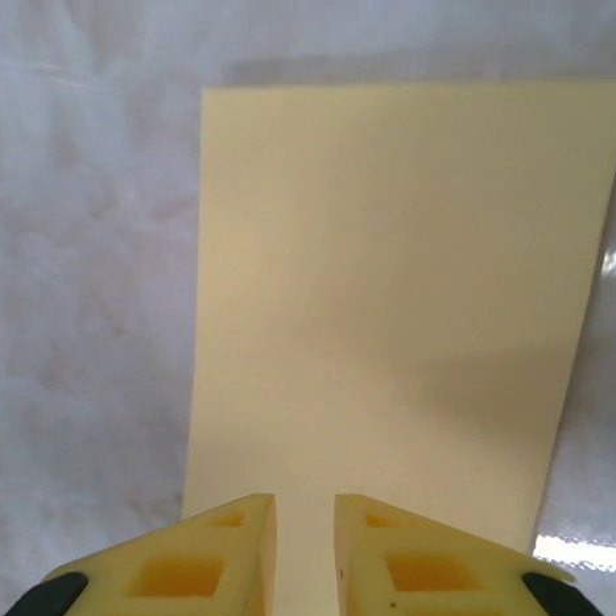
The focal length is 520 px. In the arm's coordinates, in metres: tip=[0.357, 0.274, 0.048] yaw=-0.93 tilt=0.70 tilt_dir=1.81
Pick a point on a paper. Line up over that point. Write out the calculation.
Paper: at (408, 292)
Going straight down, the gripper lands at: (412, 440)
Gap right in the image ≈ -0.002 m
Gap up in the image ≈ 0.035 m
Image right, in the arm's axes = (cos(yaw), sin(yaw)) = (cos(-0.93), sin(-0.93)) = (0.598, -0.802)
Image up, in the arm's axes = (-sin(yaw), cos(yaw)) = (0.802, 0.598)
Move = gap right × image right + gap up × image up = -0.002 × (0.598, -0.802) + 0.035 × (0.802, 0.598) = (0.027, 0.023) m
Target = tip + move = (0.357, 0.274) + (0.027, 0.023) = (0.384, 0.297) m
Distance to move = √(0.027² + 0.023²) = 0.035 m
Lined up to begin with (within 0.02 m)? 0.035 ≥ 0.02, so no
